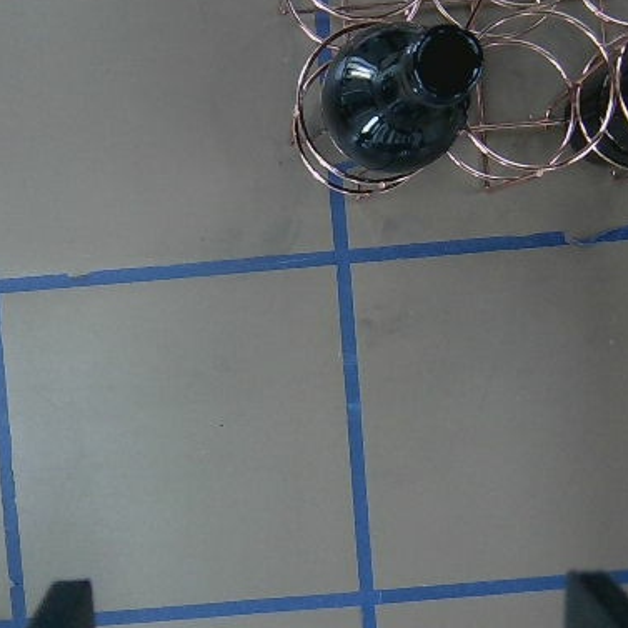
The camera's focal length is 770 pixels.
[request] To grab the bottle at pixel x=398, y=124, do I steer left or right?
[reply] right
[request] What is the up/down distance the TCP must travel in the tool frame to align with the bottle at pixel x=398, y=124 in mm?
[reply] up 119
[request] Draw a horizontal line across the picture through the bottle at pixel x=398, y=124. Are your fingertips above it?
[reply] no
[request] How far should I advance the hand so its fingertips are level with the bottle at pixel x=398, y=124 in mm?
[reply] 204
